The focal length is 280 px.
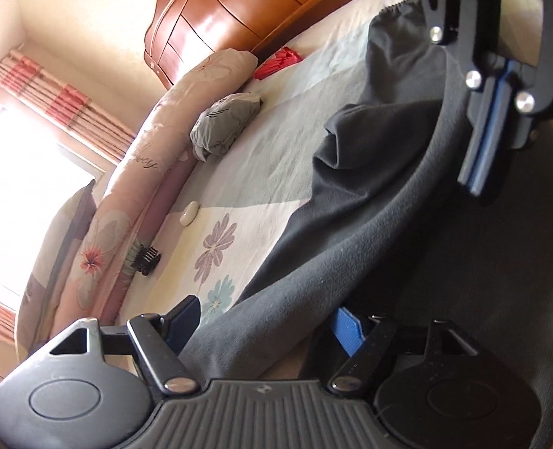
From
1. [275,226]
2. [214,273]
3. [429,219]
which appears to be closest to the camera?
[429,219]

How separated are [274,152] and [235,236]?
0.143 m

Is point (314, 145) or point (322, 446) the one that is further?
point (314, 145)

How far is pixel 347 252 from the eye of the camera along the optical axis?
13.4cm

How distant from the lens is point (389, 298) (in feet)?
0.486

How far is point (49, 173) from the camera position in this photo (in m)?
1.934

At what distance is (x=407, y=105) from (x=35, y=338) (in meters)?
1.057

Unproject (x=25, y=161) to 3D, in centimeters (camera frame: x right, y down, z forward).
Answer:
(-226.7, -61.1, 177.6)

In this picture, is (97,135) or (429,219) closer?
(429,219)

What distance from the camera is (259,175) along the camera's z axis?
16.54 inches

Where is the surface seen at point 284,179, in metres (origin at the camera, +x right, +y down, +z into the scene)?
(0.010, -0.056, 0.353)

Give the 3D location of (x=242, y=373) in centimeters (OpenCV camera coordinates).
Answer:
(-2.2, 10.0, 17.2)

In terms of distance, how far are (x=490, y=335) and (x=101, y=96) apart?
2840 millimetres

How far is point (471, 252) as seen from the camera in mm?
125

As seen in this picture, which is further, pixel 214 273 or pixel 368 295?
pixel 214 273

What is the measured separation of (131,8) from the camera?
112.6cm

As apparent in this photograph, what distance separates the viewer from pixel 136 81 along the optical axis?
74.09 inches

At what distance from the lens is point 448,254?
0.443 ft

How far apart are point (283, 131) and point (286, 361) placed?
1.158 ft

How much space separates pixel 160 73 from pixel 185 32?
50.1 cm

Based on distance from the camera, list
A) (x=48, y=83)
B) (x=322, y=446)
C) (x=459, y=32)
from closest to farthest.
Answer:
(x=322, y=446) → (x=459, y=32) → (x=48, y=83)

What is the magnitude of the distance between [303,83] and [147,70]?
1.755 metres

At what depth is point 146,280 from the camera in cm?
63.1
